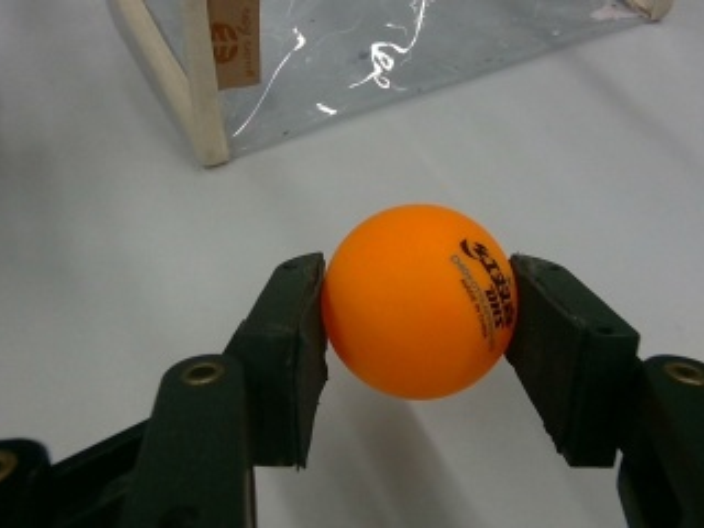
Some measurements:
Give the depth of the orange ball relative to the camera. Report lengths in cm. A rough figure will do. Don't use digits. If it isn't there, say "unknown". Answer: seven centimetres
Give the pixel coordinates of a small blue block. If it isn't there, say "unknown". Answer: unknown
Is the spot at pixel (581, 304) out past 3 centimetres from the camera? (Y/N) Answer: Y
